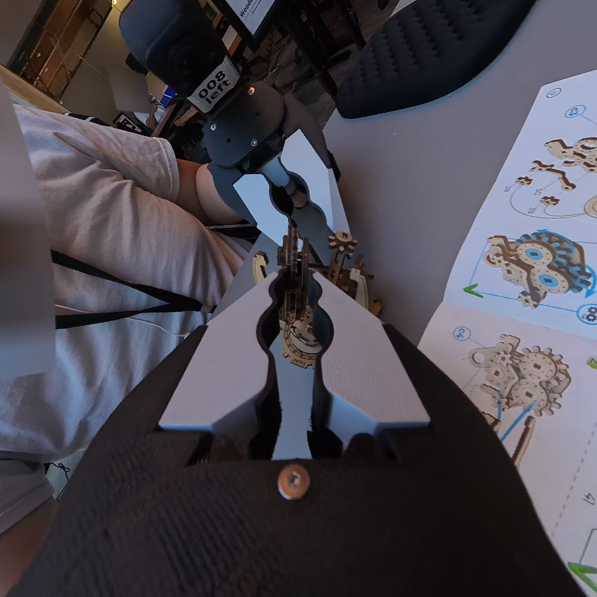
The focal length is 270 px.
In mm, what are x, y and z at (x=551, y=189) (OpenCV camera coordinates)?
(133, -57, 140)

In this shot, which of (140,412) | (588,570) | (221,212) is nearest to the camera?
(140,412)

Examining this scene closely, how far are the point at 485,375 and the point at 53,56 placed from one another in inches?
240.19

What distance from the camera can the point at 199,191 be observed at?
0.44 meters

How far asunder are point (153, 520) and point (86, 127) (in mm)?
479

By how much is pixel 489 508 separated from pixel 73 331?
14.28 inches

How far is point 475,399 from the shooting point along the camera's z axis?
0.425 ft

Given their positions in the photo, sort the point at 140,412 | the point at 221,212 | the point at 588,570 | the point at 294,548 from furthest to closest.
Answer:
the point at 221,212 → the point at 588,570 → the point at 140,412 → the point at 294,548

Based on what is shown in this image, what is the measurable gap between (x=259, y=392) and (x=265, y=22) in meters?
0.94

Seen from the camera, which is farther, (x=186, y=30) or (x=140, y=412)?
(x=186, y=30)

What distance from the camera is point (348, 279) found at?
0.16 metres

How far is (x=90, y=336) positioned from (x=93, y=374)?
4.1 cm

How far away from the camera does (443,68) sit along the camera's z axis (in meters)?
0.21

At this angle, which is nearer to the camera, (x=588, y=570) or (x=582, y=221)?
(x=588, y=570)

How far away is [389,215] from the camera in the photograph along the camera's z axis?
0.701ft

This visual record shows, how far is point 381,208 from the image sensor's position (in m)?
0.22

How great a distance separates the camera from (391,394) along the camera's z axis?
0.07 meters

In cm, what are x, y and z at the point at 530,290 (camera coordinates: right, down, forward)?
(11.2, -0.4, 12.9)

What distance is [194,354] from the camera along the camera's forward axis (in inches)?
3.27

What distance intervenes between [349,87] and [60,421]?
0.48m

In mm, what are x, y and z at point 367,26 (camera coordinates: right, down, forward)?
(528, -2073, 2016)

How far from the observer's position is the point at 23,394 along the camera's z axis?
25.9 centimetres

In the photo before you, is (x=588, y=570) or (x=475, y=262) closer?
(x=588, y=570)
